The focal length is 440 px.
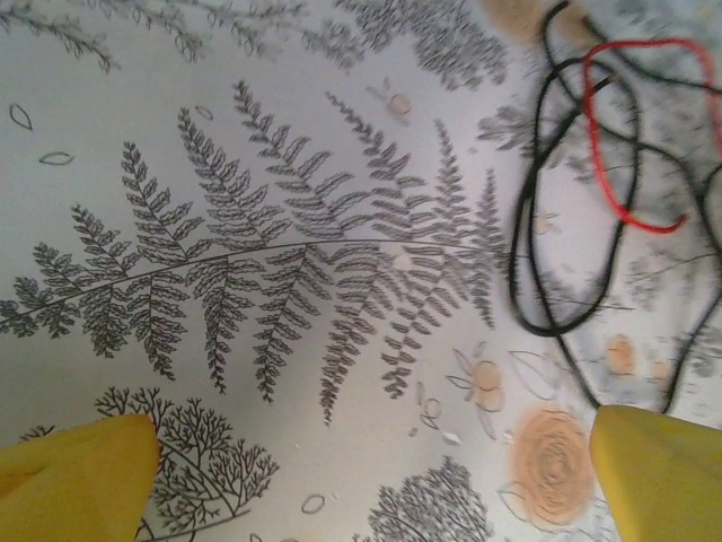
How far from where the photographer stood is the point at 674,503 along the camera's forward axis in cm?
7.0

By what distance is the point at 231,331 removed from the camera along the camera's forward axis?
11.6cm

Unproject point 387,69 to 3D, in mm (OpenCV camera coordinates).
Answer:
(8, -73, 157)

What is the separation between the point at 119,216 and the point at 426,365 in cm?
9.8

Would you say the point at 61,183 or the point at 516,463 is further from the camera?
the point at 516,463

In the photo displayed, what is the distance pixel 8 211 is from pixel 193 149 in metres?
0.045

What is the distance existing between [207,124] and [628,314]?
0.601 ft

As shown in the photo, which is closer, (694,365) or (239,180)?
(239,180)

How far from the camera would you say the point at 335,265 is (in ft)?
0.437

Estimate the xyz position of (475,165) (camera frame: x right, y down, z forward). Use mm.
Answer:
(42, -40, 167)

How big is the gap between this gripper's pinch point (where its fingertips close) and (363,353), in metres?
0.039

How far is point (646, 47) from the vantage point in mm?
241

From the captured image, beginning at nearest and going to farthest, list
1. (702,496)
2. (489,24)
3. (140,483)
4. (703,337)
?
(702,496), (140,483), (489,24), (703,337)

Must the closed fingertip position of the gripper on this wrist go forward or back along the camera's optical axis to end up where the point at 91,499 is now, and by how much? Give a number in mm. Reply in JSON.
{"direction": "back", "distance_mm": 19}

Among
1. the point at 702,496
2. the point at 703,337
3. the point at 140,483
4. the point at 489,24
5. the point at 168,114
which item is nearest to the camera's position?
the point at 702,496

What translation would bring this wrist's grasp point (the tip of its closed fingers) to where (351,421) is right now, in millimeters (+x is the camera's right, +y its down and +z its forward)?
(-6, 9, 32)

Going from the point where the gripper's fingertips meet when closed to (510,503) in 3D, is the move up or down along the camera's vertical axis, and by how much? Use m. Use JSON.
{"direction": "down", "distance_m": 0.042}

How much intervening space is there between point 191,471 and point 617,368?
16.4 cm

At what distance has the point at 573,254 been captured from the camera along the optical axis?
0.182m

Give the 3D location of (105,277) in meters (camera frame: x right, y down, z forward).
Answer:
(-0.063, 0.001, 0.106)

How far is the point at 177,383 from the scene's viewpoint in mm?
108

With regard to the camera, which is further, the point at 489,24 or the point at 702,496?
the point at 489,24

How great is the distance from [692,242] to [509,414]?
0.153 metres

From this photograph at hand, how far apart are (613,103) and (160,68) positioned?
20.6 cm

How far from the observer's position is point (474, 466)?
0.462 ft

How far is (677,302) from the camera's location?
208 mm

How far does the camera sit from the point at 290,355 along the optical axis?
4.80 inches
